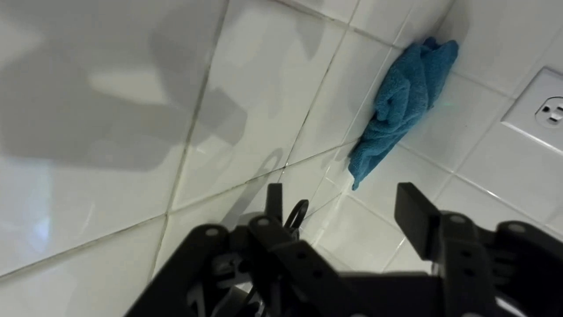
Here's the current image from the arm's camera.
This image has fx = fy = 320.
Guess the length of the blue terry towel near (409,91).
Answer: About 18.7cm
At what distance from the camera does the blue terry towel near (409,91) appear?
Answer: About 35.1cm
